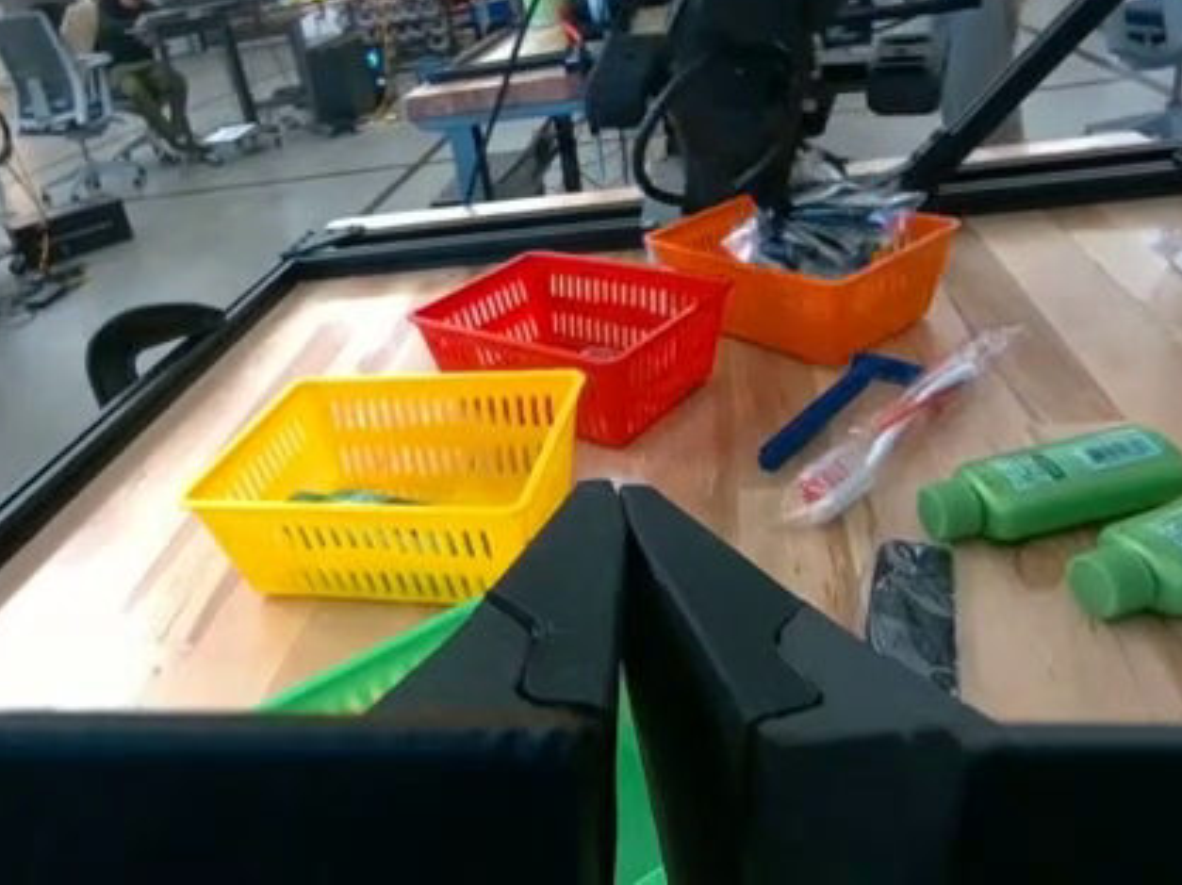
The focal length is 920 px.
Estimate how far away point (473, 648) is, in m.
0.066
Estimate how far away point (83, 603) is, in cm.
41.6
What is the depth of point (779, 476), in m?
0.416
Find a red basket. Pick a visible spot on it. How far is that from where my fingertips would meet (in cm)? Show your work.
Where the fingertips would meet: pixel (622, 544), depth ≈ 11.0 cm
Red basket: pixel (603, 318), depth ≈ 55.5 cm
Ahead = object depth - fingertip depth = 55.5 - 11.0 = 44.5 cm
Right of the fingertips ≈ 3.0 cm
Down from the fingertips ≈ -5.9 cm
Total distance = √(ahead² + right² + down²) = √(44.5² + 3.0² + (-5.9)²) = 45.0 cm
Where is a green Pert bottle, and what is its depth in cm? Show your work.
Pixel: (1070, 484)
Edges: (1044, 444), (1063, 527)
Size in the image = √((1063 - 1044)² + (527 - 444)²) = 85 px
Physical size ≈ 3.3 cm
Depth = focal length × physical size / size in the image = 920 × 3.3 / 85 = 35.7 cm
